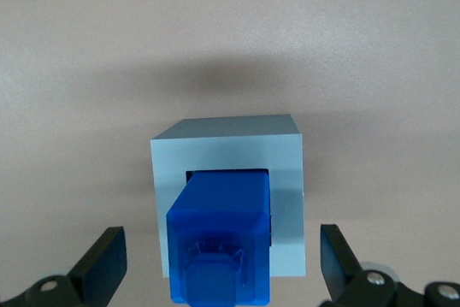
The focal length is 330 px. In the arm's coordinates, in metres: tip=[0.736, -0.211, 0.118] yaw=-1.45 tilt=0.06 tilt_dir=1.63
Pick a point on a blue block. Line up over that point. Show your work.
Blue block: pixel (219, 216)
Spot straight below the gripper: (225, 223)
Offset right in the picture ≈ -0.002 m
Offset up in the picture ≈ 0.007 m
Picture right, in the arm's axes = (cos(yaw), sin(yaw)) = (cos(-1.45), sin(-1.45)) = (0.121, -0.993)
Picture up, in the arm's axes = (-sin(yaw), cos(yaw)) = (0.993, 0.121)
Move = offset right × picture right + offset up × picture up = -0.002 × (0.121, -0.993) + 0.007 × (0.993, 0.121) = (0.007, 0.003) m
Target = tip + move = (0.736, -0.211) + (0.007, 0.003) = (0.743, -0.208) m
Distance to move = √(0.007² + 0.003²) = 0.008 m
Lined up before moving (within 0.02 m)? 0.008 < 0.02, so yes
